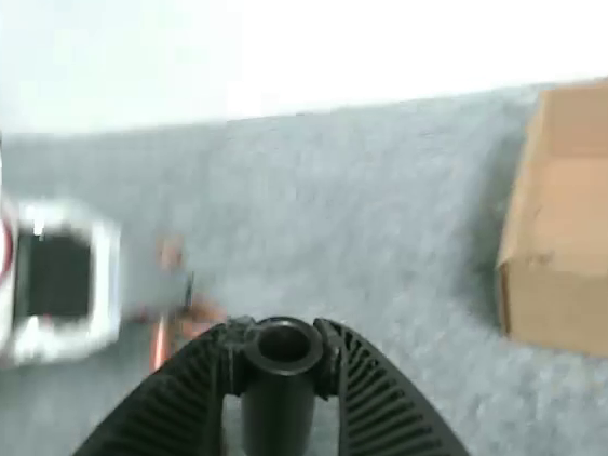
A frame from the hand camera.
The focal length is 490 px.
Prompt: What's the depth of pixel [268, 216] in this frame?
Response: It's about 36.1 centimetres away.

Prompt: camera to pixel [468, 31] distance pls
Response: About 40.1 centimetres from the camera.

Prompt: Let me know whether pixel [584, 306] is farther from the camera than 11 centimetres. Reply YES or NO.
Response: YES

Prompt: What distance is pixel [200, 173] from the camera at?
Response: Roughly 46.0 centimetres.

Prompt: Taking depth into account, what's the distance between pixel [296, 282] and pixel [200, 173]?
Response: About 21.0 centimetres apart.

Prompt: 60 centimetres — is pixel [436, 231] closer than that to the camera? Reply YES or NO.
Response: YES

